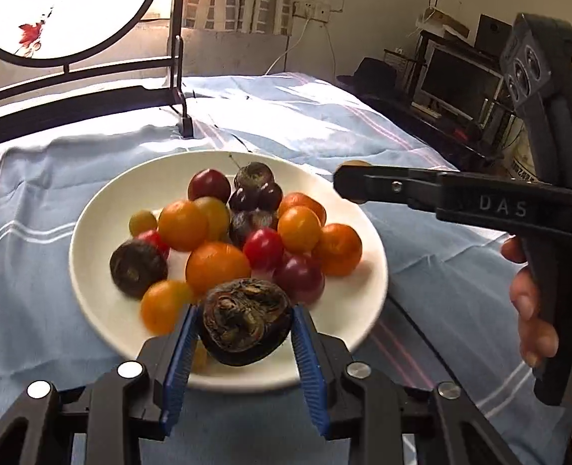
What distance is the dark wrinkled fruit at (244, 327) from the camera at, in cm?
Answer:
10.7cm
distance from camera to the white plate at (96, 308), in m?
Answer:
0.164m
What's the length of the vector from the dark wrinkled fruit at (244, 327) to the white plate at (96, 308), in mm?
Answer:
119mm
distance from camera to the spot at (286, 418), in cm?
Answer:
16.9cm
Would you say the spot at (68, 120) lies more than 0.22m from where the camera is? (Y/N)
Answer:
Y
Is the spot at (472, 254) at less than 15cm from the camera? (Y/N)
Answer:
N
